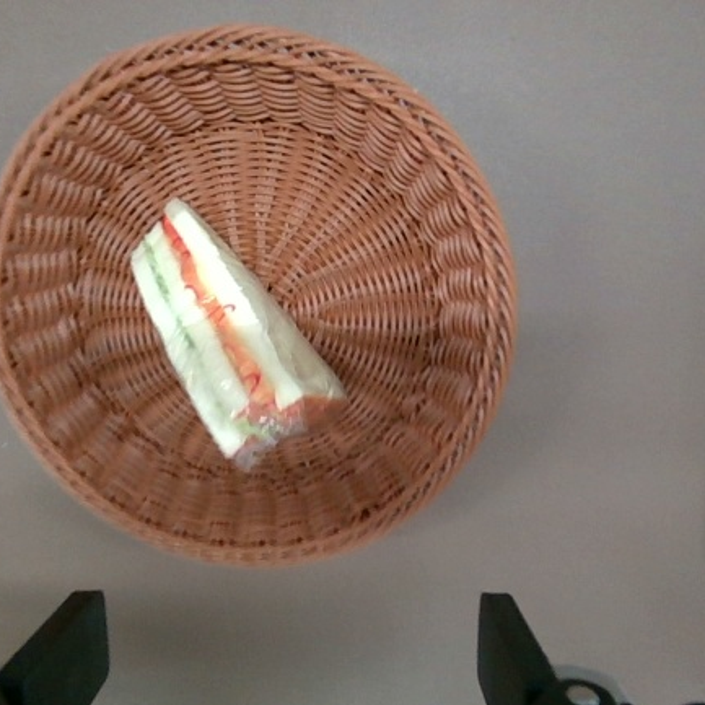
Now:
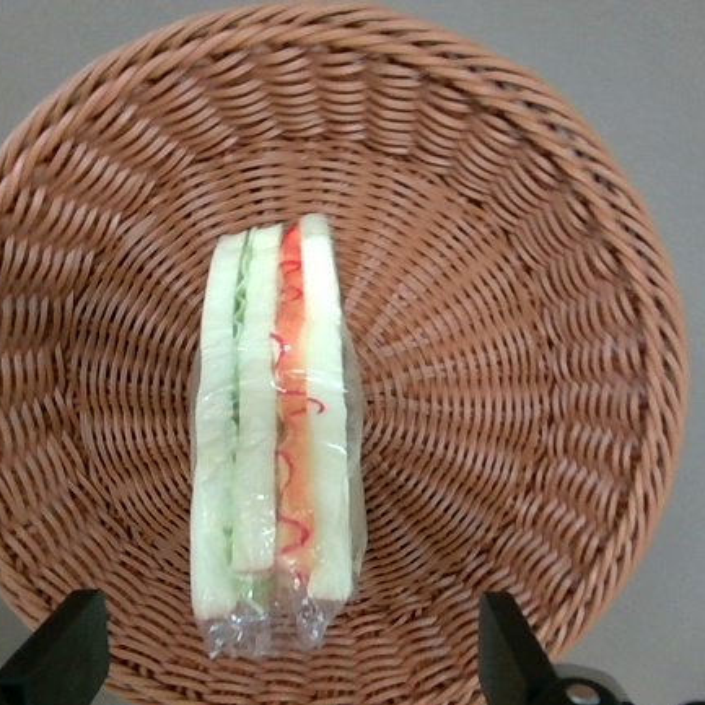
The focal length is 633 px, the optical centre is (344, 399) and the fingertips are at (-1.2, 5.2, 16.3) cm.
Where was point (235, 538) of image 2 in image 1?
[224, 404]
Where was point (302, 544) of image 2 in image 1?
[258, 383]
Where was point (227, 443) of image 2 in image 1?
[192, 361]
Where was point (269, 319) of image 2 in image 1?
[179, 279]
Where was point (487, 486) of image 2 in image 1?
[405, 342]
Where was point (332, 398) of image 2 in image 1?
[236, 297]
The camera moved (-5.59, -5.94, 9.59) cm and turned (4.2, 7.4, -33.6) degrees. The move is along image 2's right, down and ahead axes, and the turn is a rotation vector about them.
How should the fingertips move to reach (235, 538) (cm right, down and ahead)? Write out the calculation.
In image 1: (224, 404)
Lens distortion: small
Corrected for the turn = (224, 404) rotated by (-4.2, -7.4, 33.6) degrees = (146, 355)
Disparity in y = 355 − 538 = -183 px
Pixels from centre = 355 − 399 = -44 px
Depth = (focal length × move down − pixels from centre × move ahead) ÷ disparity = (633 × (-5.94) − (-44) × 9.59) ÷ (-183) = (-3760.02 − (-421.96)) ÷ (-183) = -3338.06 ÷ (-183) = 18.2 cm
Right of the camera = (x − centre x) × depth ÷ focal length = (235 − 344) × 18.2 ÷ 633 = -3.1 cm
Down from the camera = (y − centre y) × depth ÷ focal length = (538 − 399) × 18.2 ÷ 633 = 4.0 cm
From the fingertips = (right, down, depth) − fingertips = (-3.1, 4.0, 18.2) − (-1.2, 5.2, 16.3) = (-1.9, -1.2, 1.9) cm
If I closed now, would that point be between the fingertips? no
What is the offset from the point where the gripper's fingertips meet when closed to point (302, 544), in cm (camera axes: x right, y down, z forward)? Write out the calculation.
In image 1: (258, 383)
Lens distortion: small
Corrected for the turn = (258, 383) rotated by (-4.2, -7.4, 33.6) degrees = (188, 357)
Disparity in y = 357 − 544 = -187 px
Pixels from centre = 357 − 399 = -42 px
Depth = (focal length × move down − pixels from centre × move ahead) ÷ disparity = (633 × (-5.94) − (-42) × 9.59) ÷ (-187) = (-3760.02 − (-402.78)) ÷ (-187) = -3357.24 ÷ (-187) = 18.0 cm
Right of the camera = (x − centre x) × depth ÷ focal length = (302 − 344) × 18.0 ÷ 633 = -1.2 cm
Down from the camera = (y − centre y) × depth ÷ focal length = (544 − 399) × 18.0 ÷ 633 = 4.1 cm
From the fingertips = (right, down, depth) − fingertips = (-1.2, 4.1, 18.0) − (-1.2, 5.2, 16.3) = (0.0, -1.1, 1.7) cm
If I closed now, would that point be between the fingertips? no
